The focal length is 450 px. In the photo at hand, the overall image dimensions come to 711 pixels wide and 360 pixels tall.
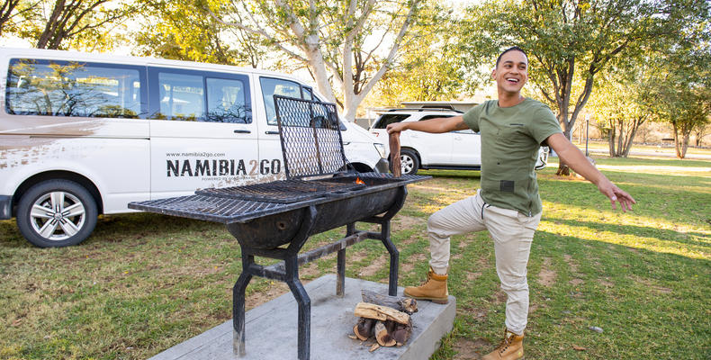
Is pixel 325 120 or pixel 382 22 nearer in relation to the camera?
pixel 325 120

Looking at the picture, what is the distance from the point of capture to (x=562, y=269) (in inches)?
200

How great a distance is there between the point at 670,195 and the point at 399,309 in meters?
12.1

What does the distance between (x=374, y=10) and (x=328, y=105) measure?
12062mm

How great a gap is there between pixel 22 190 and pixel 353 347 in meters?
4.66

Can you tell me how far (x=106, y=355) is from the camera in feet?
9.46

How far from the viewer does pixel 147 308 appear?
11.9 feet

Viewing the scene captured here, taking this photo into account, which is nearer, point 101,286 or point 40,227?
point 101,286

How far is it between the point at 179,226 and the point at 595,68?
45.9 ft

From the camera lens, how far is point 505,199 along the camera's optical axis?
2.90 meters

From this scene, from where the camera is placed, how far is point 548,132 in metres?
2.66

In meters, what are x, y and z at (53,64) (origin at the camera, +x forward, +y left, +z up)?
(5.21, 3.53, 1.35)

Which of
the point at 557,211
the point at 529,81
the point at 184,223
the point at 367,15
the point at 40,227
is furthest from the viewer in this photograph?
the point at 529,81

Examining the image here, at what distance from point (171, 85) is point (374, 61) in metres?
17.3

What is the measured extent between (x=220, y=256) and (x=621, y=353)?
401cm

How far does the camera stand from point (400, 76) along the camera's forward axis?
2475 cm

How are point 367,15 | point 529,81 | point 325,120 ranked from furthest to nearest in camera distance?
point 529,81 → point 367,15 → point 325,120

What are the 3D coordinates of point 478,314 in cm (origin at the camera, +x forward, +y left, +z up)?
(377, -104, -114)

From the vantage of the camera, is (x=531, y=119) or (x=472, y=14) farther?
(x=472, y=14)

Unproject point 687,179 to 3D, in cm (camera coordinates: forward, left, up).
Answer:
(1686, -1254, 2)

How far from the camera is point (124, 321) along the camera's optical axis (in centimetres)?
338

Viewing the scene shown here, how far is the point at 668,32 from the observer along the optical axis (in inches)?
521

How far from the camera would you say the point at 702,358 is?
3.11 meters
